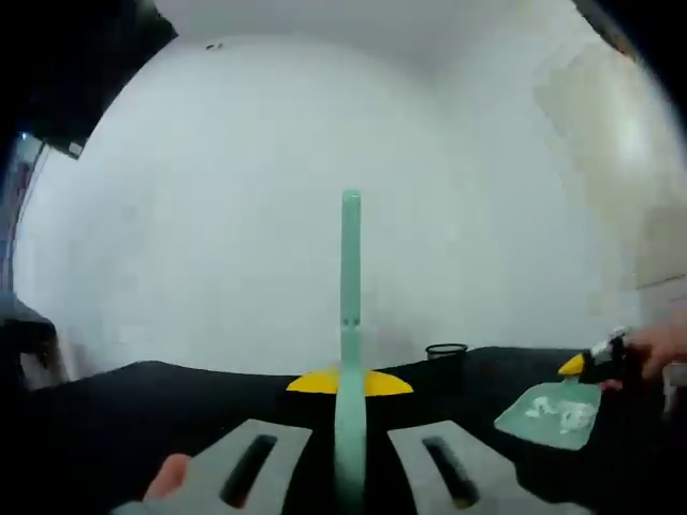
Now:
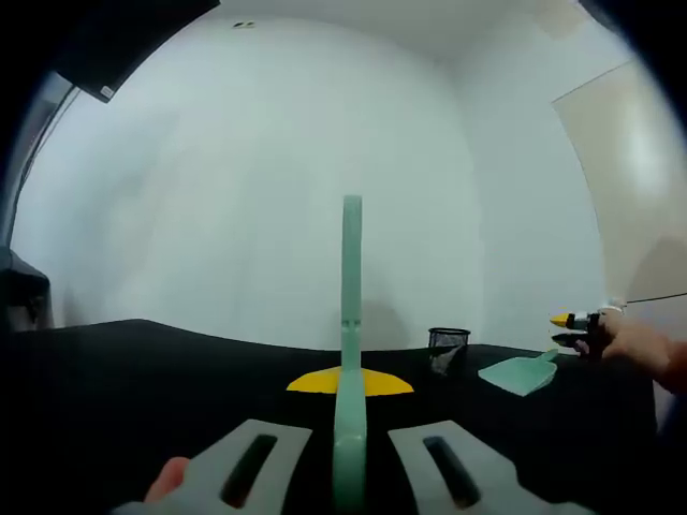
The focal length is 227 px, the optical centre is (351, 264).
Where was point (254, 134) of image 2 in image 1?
[233, 165]
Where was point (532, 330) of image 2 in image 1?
[536, 328]
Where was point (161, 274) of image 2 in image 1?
[160, 315]
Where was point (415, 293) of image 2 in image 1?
[413, 306]
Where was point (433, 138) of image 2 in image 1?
[415, 144]
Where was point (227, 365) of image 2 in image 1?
[231, 402]
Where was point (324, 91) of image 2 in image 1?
[299, 110]
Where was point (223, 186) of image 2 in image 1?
[208, 222]
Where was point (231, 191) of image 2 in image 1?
[216, 227]
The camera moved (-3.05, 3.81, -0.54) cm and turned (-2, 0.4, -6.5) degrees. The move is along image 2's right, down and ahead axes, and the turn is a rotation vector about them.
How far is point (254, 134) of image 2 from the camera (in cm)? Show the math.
Match in image 1: (233, 165)
Lens distortion: too large to triangulate
Depth by eye ≈ 58.3 cm
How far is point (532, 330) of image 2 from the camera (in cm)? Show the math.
Match in image 1: (536, 328)
Lens distortion: too large to triangulate
Depth by eye ≈ 55.8 cm
